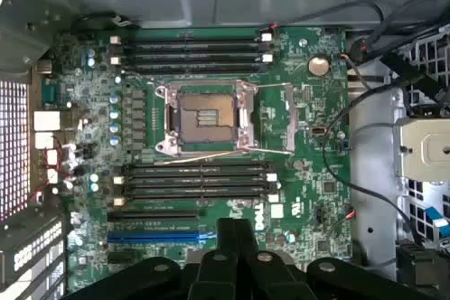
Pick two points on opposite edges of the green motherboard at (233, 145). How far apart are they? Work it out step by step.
Actual size: about 25.2 cm
Edge pixels: (74, 161), (322, 137)
Apparent size = sqrt((322 - 74)^2 + (161 - 137)^2) = 249 px
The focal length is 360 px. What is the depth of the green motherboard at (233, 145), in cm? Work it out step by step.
Distance from the camera = focal length * actual size / apparent size = 360 * 25.2 / 249 = 36.4 cm
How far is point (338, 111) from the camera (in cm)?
36.1
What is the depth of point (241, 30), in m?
0.36
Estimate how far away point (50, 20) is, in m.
0.31
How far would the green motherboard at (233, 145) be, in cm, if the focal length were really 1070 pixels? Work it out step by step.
Distance from the camera = focal length * actual size / apparent size = 1070 * 25.2 / 249 = 108.3 cm
